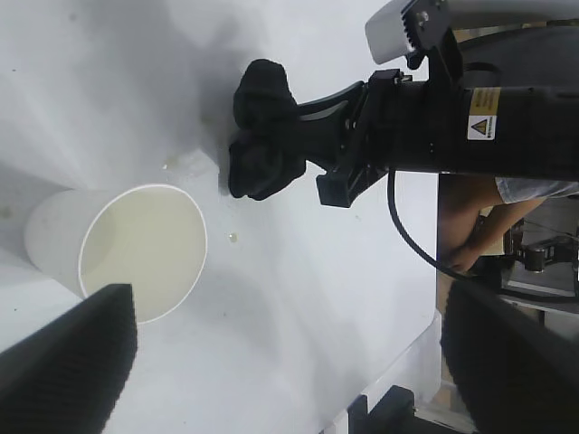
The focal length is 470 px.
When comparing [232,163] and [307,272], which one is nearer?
[232,163]

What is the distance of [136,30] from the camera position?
290 mm

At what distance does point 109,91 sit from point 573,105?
262 mm

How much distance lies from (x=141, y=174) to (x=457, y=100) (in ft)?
0.68

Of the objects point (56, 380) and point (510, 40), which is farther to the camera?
point (510, 40)

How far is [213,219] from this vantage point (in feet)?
1.19

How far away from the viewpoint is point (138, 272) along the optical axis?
0.26 meters

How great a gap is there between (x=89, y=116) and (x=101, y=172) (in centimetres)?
3.5

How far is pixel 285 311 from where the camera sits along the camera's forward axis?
1.494ft

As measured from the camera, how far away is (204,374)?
37.3 cm

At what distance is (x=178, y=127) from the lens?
1.069 feet

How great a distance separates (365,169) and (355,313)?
0.34 m

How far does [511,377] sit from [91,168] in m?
0.26

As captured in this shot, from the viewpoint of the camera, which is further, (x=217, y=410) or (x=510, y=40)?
(x=510, y=40)

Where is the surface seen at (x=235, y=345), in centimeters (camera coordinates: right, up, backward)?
(-5.1, -12.6, -39.9)

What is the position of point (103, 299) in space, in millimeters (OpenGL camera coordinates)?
(-43, -22, -101)

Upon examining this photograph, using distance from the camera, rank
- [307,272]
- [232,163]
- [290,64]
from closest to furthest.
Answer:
[232,163] → [290,64] → [307,272]

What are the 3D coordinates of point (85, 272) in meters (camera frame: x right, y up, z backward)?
(-0.128, -0.043, -0.279)

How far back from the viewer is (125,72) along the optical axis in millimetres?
287

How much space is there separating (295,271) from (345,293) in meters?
0.12

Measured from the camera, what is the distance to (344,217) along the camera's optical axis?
52.9 centimetres

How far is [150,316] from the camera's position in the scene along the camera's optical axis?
0.751 ft

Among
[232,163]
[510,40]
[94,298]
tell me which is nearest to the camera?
[94,298]
